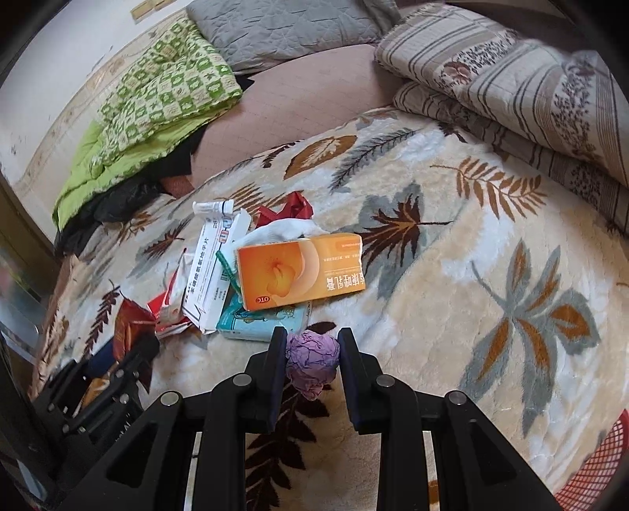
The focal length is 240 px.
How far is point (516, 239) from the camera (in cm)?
17.0
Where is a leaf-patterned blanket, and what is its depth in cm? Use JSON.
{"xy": [496, 293], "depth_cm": 15.2}
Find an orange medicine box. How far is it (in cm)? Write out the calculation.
Pixel: (322, 267)
Edge pixels: (297, 239), (306, 300)
Apparent size = √((306 − 297)² + (300 − 239)²) = 62 px
Real size ≈ 4.6 cm
Distance from the camera = focal length × real size / apparent size = 240 × 4.6 / 62 = 17.8 cm
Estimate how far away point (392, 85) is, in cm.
44.7
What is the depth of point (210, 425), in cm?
5.4
